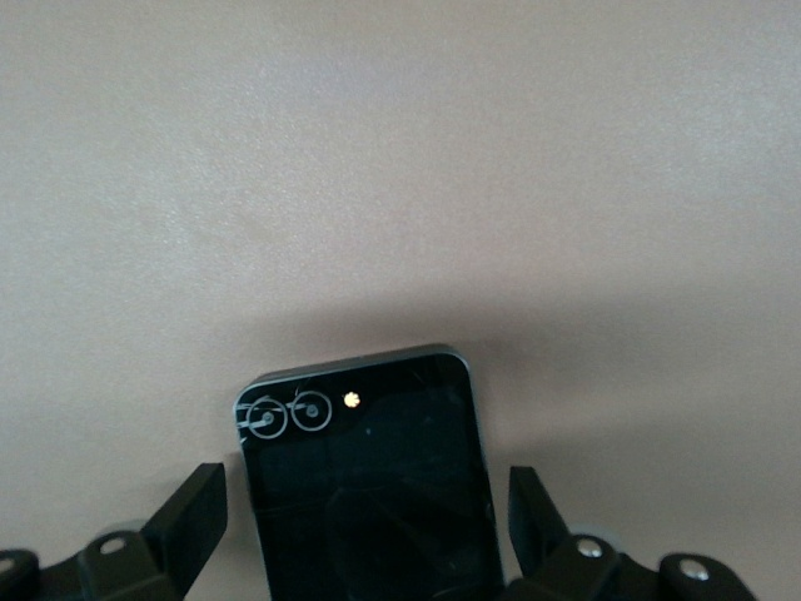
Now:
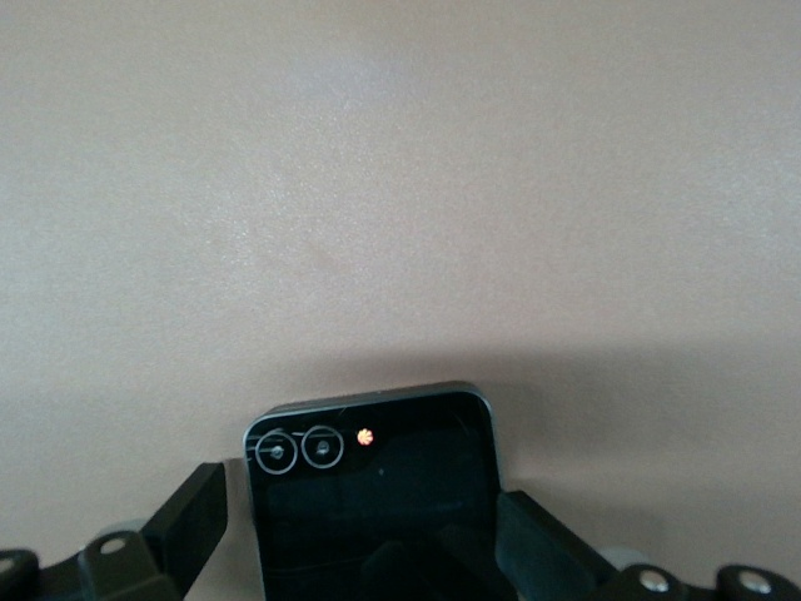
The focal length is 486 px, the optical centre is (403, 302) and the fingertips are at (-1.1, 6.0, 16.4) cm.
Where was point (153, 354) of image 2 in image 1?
[96, 342]
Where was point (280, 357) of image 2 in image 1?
[226, 330]
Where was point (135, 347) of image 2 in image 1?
[77, 336]
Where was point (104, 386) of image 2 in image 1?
[49, 378]
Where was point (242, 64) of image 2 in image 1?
[147, 36]
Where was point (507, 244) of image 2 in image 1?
[434, 199]
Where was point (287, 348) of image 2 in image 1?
[231, 321]
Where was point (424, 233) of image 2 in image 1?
[353, 195]
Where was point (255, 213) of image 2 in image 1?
[182, 190]
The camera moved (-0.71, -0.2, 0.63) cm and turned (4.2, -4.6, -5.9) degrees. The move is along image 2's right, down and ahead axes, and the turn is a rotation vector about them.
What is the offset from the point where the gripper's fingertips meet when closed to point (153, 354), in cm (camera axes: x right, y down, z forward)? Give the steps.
Match in image 1: (96, 342)
Lens distortion: small
With the camera's turn undone = (96, 342) rotated by (-4.2, 4.6, 5.9) degrees = (142, 347)
Disparity in x = 142 - 153 = -11 px
Pixels from centre = 142 - 403 = -261 px
Depth = (focal length × move right - pixels from centre × move ahead) / disparity = (486 × (-0.71) - (-261) × 0.63) / (-11) = (-345.06 - (-164.43)) / (-11) = -180.63 / (-11) = 16.4 cm
Right of the camera = (x - centre x) × depth / focal length = (153 - 403) × 16.4 / 486 = -8.4 cm
Down from the camera = (y - centre y) × depth / focal length = (354 - 302) × 16.4 / 486 = 1.8 cm
Offset = (right, down, depth) - fingertips = (-8.4, 1.8, 16.4) - (-1.1, 6.0, 16.4) = (-7.3, -4.2, 0.0) cm
Between the fingers? no
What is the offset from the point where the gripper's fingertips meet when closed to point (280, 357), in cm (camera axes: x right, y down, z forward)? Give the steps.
Match in image 1: (226, 330)
Lens distortion: small
With the camera's turn undone = (226, 330) rotated by (-4.2, 4.6, 5.9) degrees = (264, 349)
Disparity in x = 264 - 280 = -16 px
Pixels from centre = 264 - 403 = -139 px
Depth = (focal length × move right - pixels from centre × move ahead) / disparity = (486 × (-0.71) - (-139) × 0.63) / (-16) = (-345.06 - (-87.57)) / (-16) = -257.49 / (-16) = 16.1 cm
Right of the camera = (x - centre x) × depth / focal length = (280 - 403) × 16.1 / 486 = -4.1 cm
Down from the camera = (y - centre y) × depth / focal length = (357 - 302) × 16.1 / 486 = 1.8 cm
Offset = (right, down, depth) - fingertips = (-4.1, 1.8, 16.1) - (-1.1, 6.0, 16.4) = (-3.0, -4.2, -0.3) cm
Between the fingers? no
